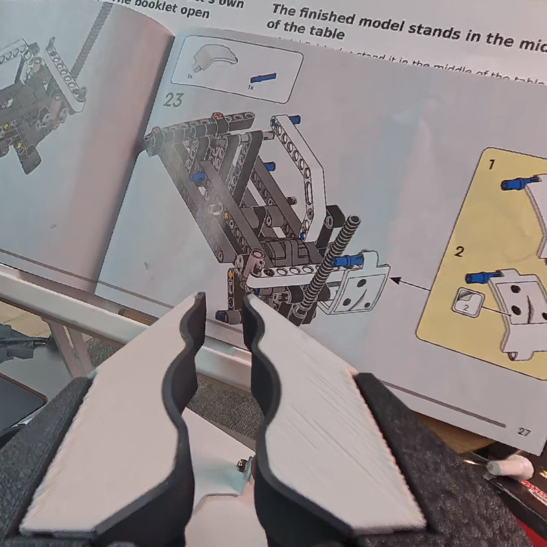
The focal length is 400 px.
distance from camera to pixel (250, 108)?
Pixel (250, 108) has a depth from the camera of 18.3 cm.

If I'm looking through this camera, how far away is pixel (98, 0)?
The camera sees pixel (98, 0) at a depth of 21.0 cm.

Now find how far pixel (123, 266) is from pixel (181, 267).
The real-world distance between pixel (181, 267) and pixel (123, 266) is approximately 2.8 cm.

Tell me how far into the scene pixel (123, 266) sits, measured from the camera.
Pixel (123, 266) sits 17.7 cm from the camera.

